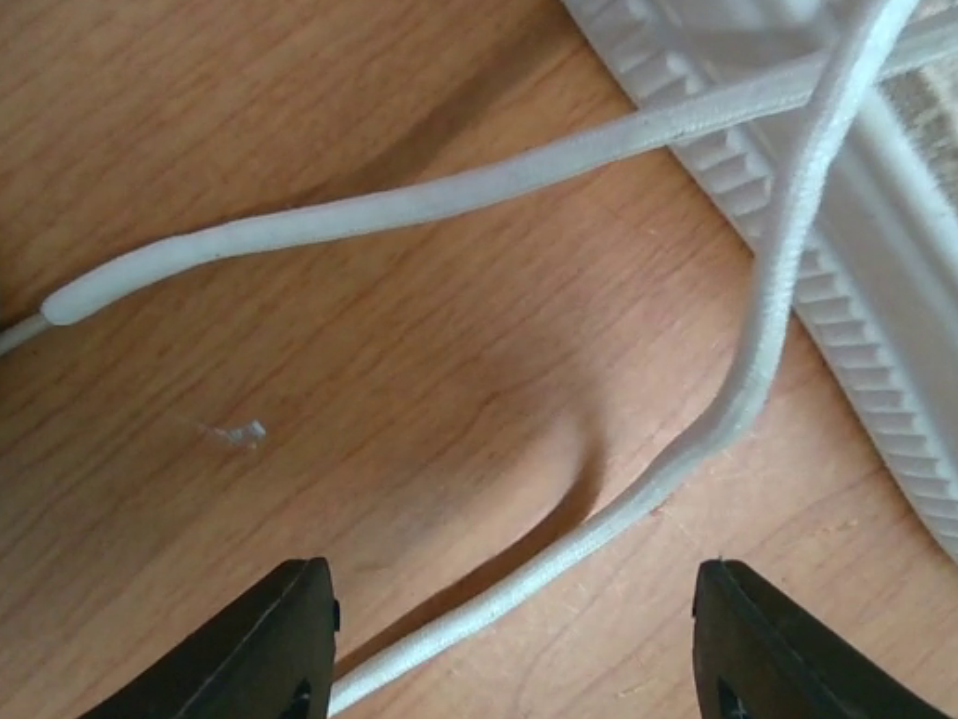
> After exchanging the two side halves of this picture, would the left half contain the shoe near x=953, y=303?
Yes
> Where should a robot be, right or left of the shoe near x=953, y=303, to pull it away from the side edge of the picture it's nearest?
Left
